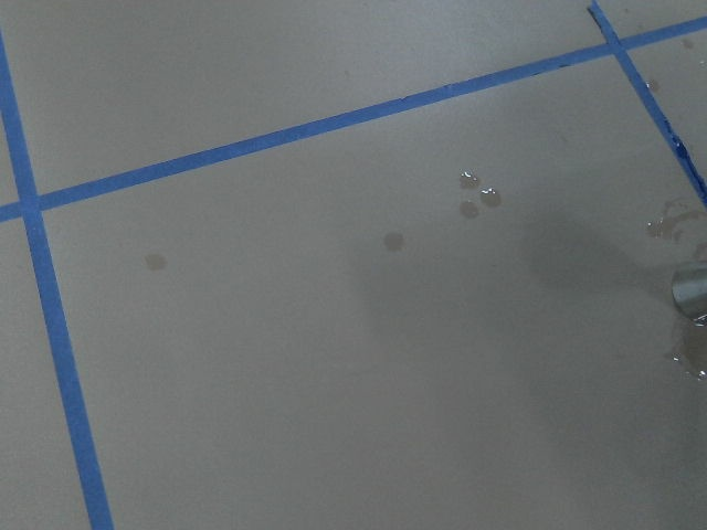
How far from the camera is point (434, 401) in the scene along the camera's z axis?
287 millimetres

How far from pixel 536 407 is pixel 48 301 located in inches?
10.96

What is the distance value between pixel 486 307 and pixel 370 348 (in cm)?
7.4

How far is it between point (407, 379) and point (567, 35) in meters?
0.273

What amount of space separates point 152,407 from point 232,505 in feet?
0.215

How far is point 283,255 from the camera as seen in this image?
0.302 m

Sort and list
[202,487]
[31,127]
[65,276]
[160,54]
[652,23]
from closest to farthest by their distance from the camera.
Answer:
[202,487] < [65,276] < [31,127] < [160,54] < [652,23]

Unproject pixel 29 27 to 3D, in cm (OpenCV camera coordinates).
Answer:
(-20.9, -15.5, 32.9)

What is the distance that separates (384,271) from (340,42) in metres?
0.163

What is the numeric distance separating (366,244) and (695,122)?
0.253 metres

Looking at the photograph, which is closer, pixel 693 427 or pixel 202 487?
pixel 202 487

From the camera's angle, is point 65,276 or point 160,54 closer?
point 65,276

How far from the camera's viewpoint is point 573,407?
0.962ft

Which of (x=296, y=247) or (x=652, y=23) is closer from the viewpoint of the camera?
(x=296, y=247)

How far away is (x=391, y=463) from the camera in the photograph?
0.905ft

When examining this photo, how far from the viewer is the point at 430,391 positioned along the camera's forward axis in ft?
0.947

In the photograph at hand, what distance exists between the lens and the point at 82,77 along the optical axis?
322 mm

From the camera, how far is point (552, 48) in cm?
36.4

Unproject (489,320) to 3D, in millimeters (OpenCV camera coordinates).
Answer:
(80, 31, 303)

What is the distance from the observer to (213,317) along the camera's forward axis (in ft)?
0.946

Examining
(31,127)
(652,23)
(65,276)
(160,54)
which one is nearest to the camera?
(65,276)

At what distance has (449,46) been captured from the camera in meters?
0.356

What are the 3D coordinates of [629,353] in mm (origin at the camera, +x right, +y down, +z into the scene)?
(164, 51, 305)
